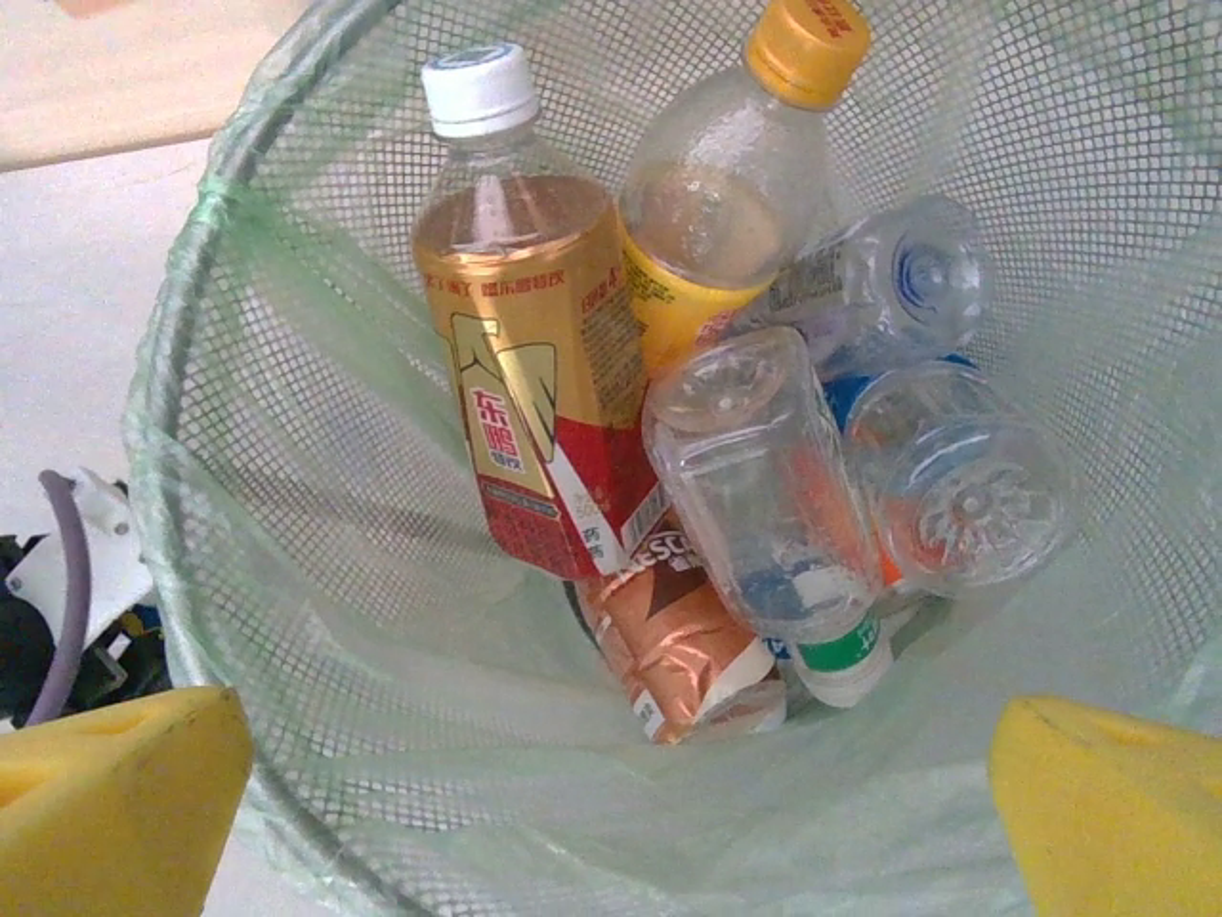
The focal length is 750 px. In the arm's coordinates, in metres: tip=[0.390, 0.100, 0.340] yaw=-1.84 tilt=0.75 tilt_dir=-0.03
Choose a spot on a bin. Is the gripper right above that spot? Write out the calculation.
Bin: at (230, 459)
Where the gripper would land: (726, 679)
Gap right in the picture ≈ -0.115 m
Gap up in the picture ≈ 0.055 m
Picture right, in the arm's axes = (cos(yaw), sin(yaw)) = (cos(-1.84), sin(-1.84)) = (-0.266, -0.964)
Picture up, in the arm's axes = (-sin(yaw), cos(yaw)) = (0.964, -0.266)
Move = gap right × picture right + gap up × picture up = -0.115 × (-0.266, -0.964) + 0.055 × (0.964, -0.266) = (0.084, 0.096) m
Target = tip + move = (0.390, 0.100) + (0.084, 0.096) = (0.474, 0.196) m
Length of the move = √(0.084² + 0.096²) = 0.128 m
Lined up (within 0.02 m)? 0.128 ≥ 0.02, so no
